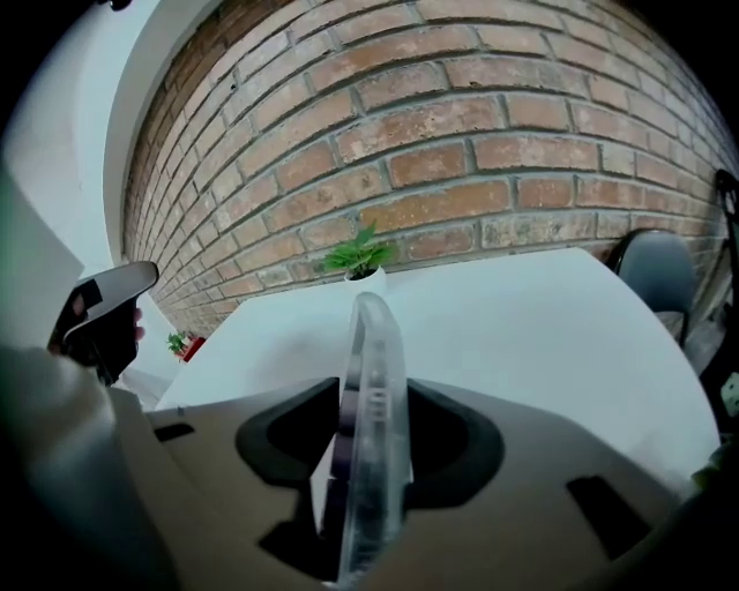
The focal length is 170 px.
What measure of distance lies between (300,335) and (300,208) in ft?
0.695

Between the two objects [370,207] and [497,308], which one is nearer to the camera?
[497,308]

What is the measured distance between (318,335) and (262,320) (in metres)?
0.169

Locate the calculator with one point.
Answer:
(372, 394)

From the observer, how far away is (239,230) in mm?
323

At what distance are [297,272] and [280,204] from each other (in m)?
0.143

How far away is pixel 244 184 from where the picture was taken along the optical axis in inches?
10.12

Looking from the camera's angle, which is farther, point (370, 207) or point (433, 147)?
point (370, 207)

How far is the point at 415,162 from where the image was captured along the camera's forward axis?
19.9 centimetres

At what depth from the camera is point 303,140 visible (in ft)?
0.663

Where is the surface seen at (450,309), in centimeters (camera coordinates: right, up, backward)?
(9.8, -2.0, -20.1)

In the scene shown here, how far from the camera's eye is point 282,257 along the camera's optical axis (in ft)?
1.129

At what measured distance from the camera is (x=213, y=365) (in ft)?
0.824

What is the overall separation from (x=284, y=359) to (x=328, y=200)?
0.815 ft

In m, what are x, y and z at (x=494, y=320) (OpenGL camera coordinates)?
(0.137, -0.029, -0.167)

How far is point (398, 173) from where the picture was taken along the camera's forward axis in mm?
213

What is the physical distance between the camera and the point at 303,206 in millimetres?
268

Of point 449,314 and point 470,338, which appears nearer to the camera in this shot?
point 470,338
